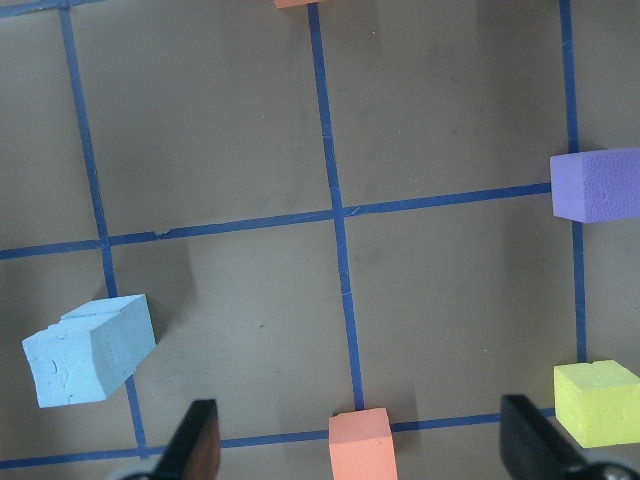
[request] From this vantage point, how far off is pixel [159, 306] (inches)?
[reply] It's about 19.5 inches away.
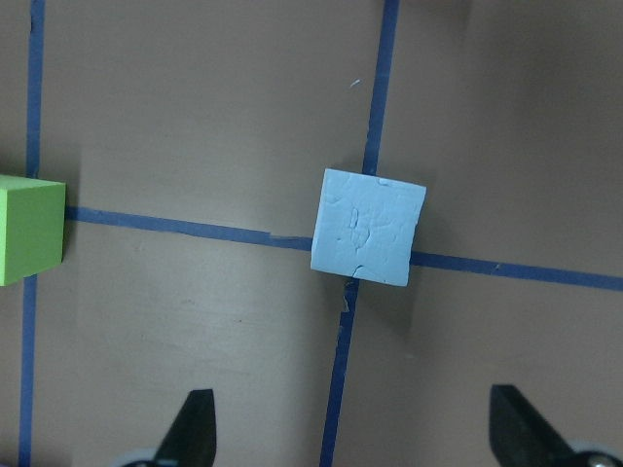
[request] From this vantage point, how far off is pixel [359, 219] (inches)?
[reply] It's about 10.4 inches away.
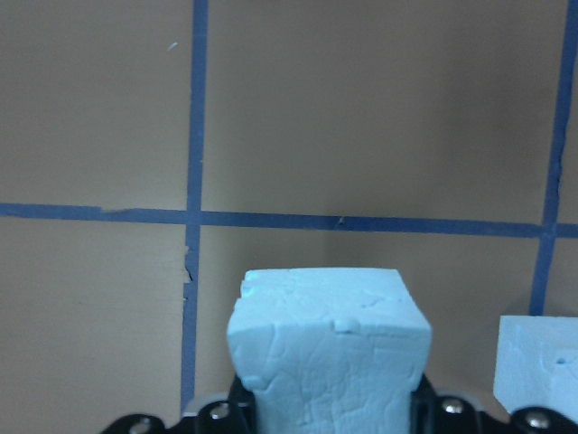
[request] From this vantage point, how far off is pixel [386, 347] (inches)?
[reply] It's about 4.9 inches away.
